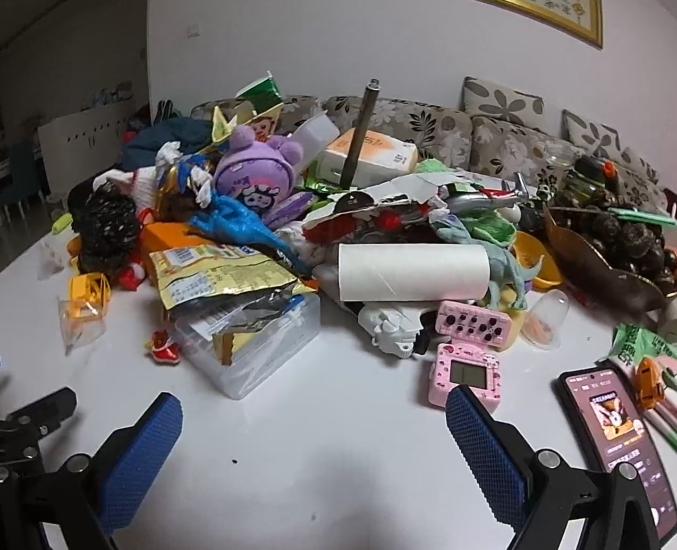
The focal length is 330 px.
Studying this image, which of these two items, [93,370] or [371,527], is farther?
[93,370]

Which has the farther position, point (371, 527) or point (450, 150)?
point (450, 150)

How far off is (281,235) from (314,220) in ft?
0.218

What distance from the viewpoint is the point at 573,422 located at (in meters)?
0.170

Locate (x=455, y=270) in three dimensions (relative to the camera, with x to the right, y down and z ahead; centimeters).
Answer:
(7.9, -0.4, 21.3)

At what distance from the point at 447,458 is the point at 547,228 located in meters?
0.307

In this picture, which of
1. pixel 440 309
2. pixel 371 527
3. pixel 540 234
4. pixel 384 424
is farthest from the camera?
pixel 540 234

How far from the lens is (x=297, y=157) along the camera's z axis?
298 millimetres

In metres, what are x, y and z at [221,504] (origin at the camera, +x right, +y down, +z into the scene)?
(-0.057, 0.115, 0.129)

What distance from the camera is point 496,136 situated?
147.4 cm

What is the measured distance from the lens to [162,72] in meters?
1.592

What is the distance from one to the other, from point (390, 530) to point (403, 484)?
2.7 centimetres

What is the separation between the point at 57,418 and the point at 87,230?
17.2cm

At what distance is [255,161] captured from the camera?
0.869 ft

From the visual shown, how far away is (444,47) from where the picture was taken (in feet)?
4.694

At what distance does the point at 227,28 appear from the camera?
4.789ft

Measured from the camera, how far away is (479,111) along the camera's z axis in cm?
150.7

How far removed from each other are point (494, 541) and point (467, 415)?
0.326 ft

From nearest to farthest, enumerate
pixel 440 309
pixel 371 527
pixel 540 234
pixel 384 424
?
pixel 371 527
pixel 384 424
pixel 440 309
pixel 540 234

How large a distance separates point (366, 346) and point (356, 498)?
11.2 centimetres

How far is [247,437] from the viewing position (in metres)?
0.165

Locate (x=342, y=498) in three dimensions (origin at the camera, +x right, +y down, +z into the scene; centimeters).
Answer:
(0.4, 11.2, 13.9)

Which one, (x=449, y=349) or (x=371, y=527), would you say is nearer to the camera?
(x=371, y=527)
